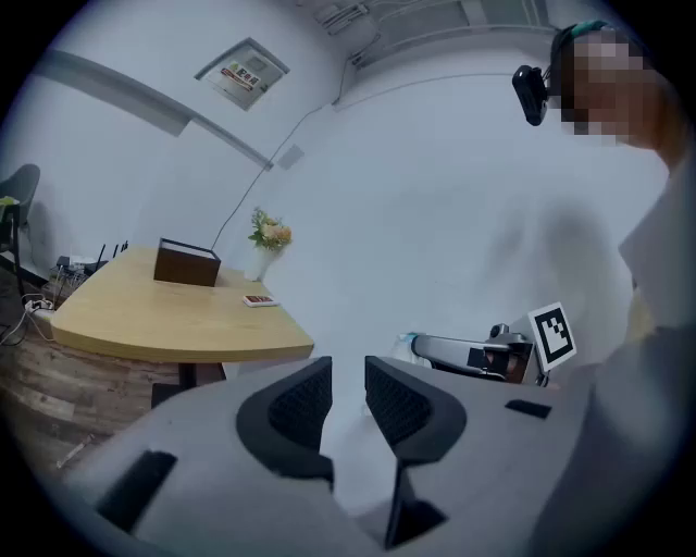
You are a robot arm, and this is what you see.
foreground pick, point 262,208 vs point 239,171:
point 239,171
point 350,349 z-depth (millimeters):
394
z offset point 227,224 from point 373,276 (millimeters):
550
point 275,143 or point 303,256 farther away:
point 275,143
